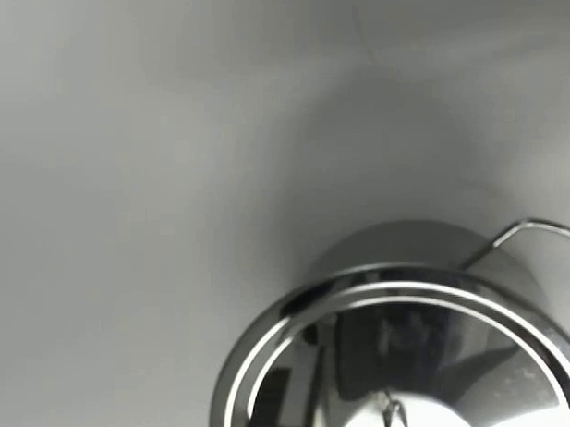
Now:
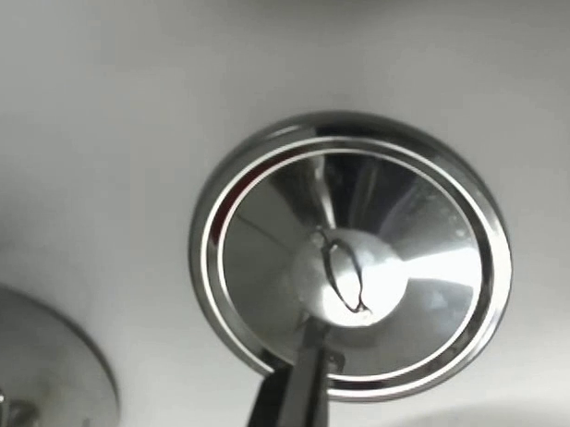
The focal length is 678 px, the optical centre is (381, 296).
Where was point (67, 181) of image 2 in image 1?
[553, 122]
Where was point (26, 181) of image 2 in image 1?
[510, 117]
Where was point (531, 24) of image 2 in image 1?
out of view
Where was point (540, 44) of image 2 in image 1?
out of view
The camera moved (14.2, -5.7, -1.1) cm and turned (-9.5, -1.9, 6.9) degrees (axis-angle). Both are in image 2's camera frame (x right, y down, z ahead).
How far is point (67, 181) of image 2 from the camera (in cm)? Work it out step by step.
Same point in image 1: (553, 122)
Lens distortion: small
Corrected for the turn = (553, 122) rotated by (9.5, 1.9, -6.9) degrees = (558, -29)
Shift in x = 558 - 67 = 491 px
Pixels from centre = 558 - 381 = 177 px
Depth = (focal length × move right - pixels from centre × move ahead) / shift = (678 × 14.2 - 177 × (-1.1)) / 491 = (9627.6 - (-194.7)) / 491 = 9822.3 / 491 = 20.0 cm
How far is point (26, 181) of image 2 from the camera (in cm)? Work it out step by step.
Same point in image 1: (510, 117)
Lens distortion: small
Corrected for the turn = (510, 117) rotated by (9.5, 1.9, -6.9) degrees = (511, -28)
Shift in x = 511 - 26 = 485 px
Pixels from centre = 511 - 381 = 130 px
Depth = (focal length × move right - pixels from centre × move ahead) / shift = (678 × 14.2 - 130 × (-1.1)) / 485 = (9627.6 - (-143)) / 485 = 9770.6 / 485 = 20.1 cm
